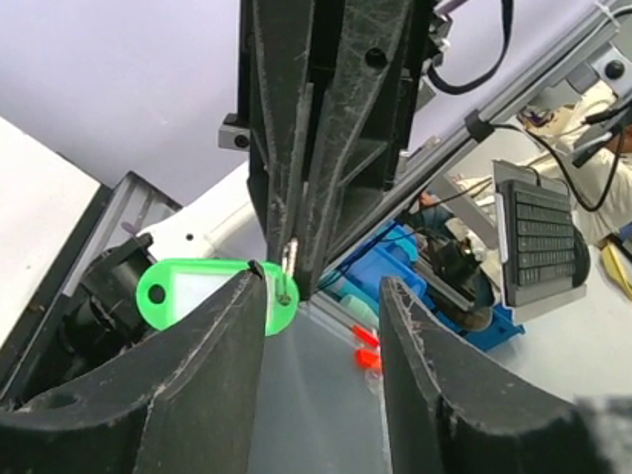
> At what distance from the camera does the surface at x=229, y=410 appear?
~10.4 cm
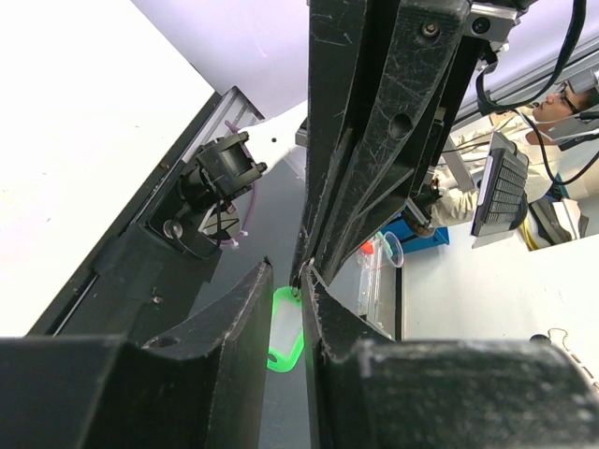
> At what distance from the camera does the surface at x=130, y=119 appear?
~54.8 cm
